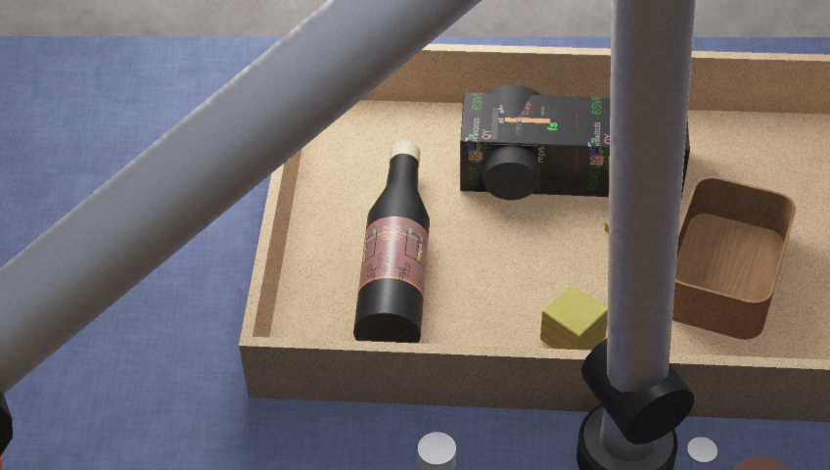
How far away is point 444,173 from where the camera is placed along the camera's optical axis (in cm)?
140.5

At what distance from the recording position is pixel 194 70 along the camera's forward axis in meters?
1.52

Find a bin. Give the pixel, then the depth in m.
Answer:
(730, 256), 1.319 m

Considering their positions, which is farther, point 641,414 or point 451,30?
point 451,30

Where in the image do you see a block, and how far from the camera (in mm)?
[574,321], 1219 mm

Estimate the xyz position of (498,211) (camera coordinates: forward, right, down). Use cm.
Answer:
(136.9, 8.3, -2.4)

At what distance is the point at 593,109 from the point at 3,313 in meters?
0.82

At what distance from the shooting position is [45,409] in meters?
1.22

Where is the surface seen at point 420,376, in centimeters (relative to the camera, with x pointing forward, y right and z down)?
(118.7, 0.5, 12.1)

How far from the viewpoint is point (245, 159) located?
65.3 cm

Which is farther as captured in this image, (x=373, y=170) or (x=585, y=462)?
(x=373, y=170)

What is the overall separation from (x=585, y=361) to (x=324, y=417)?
0.25 m

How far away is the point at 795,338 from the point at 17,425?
2.290 feet

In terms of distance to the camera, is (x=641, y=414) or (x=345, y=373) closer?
(x=641, y=414)

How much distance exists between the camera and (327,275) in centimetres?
131.7

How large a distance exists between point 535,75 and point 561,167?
0.13 m

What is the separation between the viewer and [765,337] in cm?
125.6

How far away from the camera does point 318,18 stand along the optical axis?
66.2 centimetres

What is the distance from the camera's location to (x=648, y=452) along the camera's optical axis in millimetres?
1131
